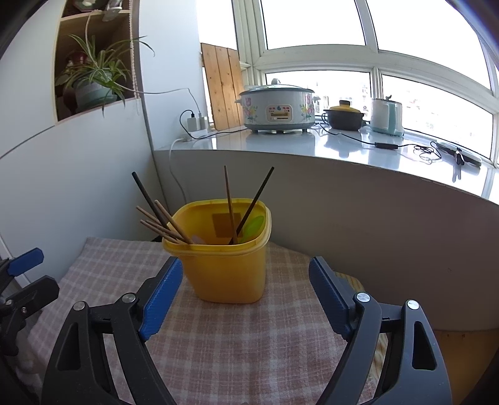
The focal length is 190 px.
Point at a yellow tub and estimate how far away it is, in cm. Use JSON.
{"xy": [222, 272], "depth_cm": 23.0}
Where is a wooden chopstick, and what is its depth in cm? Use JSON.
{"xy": [234, 234], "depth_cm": 28.3}
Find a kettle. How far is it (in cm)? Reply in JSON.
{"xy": [387, 111], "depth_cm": 52.7}
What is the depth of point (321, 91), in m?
0.859
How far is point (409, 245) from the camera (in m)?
0.264
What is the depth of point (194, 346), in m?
0.217
